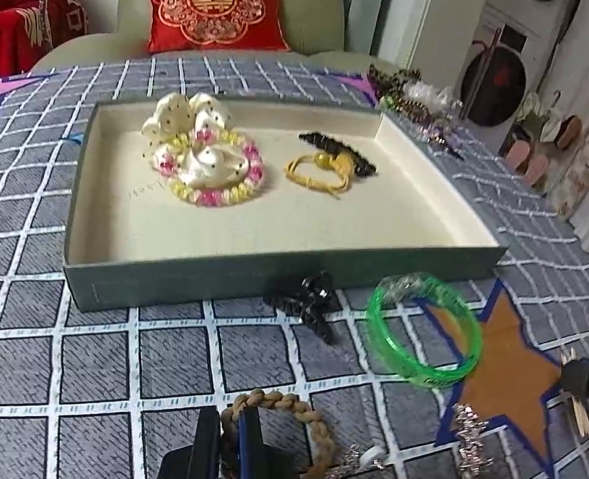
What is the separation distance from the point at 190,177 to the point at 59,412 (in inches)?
6.73

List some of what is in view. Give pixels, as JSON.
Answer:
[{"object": "braided bracelet", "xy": [291, 423]}]

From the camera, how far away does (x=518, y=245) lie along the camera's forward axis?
340 mm

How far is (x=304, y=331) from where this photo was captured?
197 millimetres

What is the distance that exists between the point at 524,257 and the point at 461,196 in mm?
96

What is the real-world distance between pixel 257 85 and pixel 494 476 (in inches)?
18.79

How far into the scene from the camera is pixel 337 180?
0.317 m

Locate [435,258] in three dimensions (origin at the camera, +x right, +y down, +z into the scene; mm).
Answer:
(91, 9, 233)

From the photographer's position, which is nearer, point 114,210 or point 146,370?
point 146,370

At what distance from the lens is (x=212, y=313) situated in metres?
0.192

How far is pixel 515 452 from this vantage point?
0.171 meters

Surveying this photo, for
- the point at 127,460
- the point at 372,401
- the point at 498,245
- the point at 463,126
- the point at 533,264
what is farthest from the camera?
the point at 463,126

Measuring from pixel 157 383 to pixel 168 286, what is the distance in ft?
0.162

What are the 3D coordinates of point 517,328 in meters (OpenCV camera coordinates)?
(0.172, 0.056, 0.247)

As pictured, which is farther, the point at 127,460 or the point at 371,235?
the point at 371,235

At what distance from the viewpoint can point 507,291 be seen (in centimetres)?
27.5

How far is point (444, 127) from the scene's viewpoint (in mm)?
529

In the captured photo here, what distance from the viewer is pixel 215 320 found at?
189 mm
